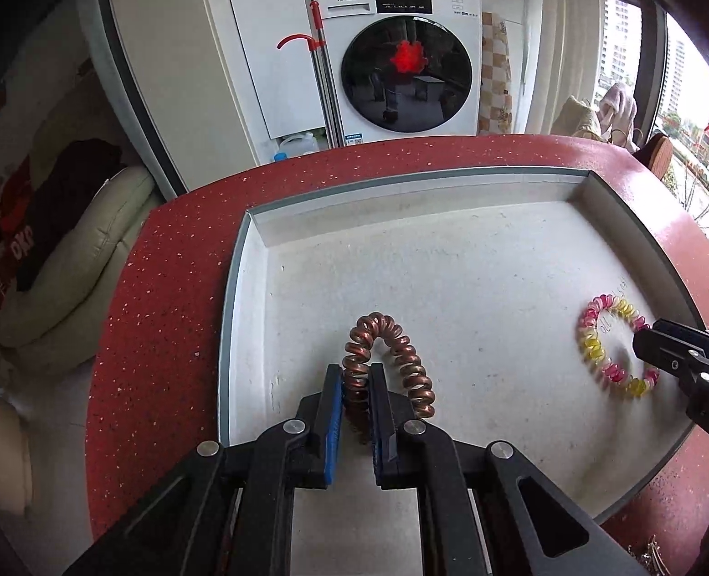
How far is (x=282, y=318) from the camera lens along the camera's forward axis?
16.0 cm

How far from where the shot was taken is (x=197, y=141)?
2.120 feet

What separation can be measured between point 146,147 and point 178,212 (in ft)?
2.157

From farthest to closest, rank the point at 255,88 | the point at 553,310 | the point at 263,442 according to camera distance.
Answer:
1. the point at 255,88
2. the point at 553,310
3. the point at 263,442

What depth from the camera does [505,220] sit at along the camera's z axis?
0.184 metres

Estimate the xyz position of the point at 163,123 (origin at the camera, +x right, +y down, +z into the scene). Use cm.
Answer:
(-54.4, -47.8, 56.2)

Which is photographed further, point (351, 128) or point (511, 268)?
point (351, 128)

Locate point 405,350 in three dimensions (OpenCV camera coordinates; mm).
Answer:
(23, 28, 124)

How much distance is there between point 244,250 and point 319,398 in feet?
0.336

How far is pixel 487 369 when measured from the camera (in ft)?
0.406

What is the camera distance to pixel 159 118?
1.790 ft

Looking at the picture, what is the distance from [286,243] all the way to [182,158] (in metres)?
0.766

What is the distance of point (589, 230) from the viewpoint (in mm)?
170

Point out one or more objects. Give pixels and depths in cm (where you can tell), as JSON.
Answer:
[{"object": "copper spiral band", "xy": [389, 357]}, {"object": "shallow grey-edged tray", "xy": [399, 243], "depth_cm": 18.1}, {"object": "white washing machine", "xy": [399, 66], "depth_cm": 77.3}, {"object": "speckled red bench", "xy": [162, 279], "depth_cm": 20.5}]

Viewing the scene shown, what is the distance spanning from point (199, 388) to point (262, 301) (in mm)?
67

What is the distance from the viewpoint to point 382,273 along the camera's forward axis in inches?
6.61

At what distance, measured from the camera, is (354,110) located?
908 mm

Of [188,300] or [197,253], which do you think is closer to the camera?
[188,300]
